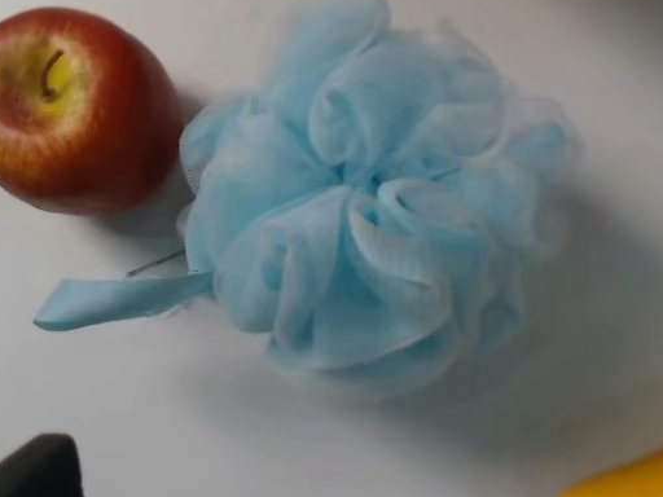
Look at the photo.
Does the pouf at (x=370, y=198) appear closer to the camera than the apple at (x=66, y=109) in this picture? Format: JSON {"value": true}
